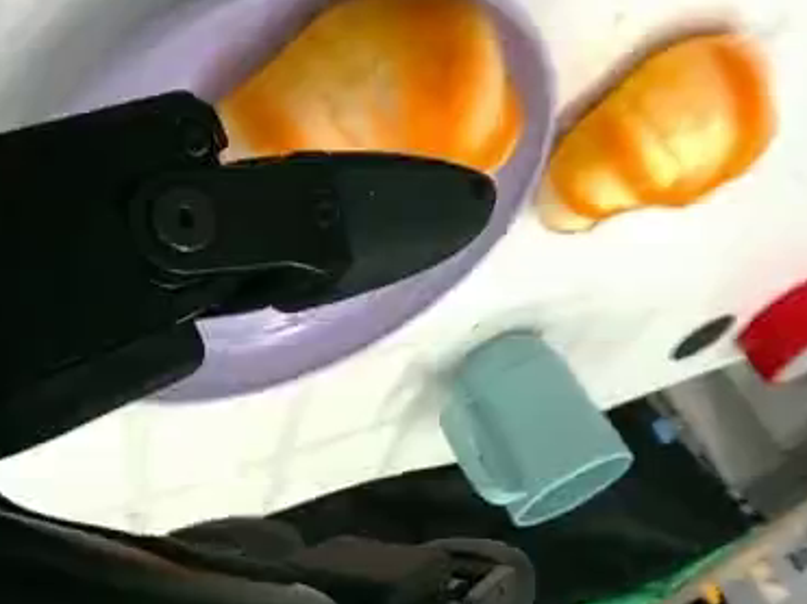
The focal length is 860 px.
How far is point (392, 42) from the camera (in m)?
0.245
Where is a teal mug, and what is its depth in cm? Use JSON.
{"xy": [531, 418], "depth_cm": 50.9}
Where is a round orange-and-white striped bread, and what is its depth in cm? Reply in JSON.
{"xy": [377, 79], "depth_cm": 24.8}
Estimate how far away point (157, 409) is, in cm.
39.9
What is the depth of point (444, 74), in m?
0.254
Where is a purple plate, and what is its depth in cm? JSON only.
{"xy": [142, 57], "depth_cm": 21.4}
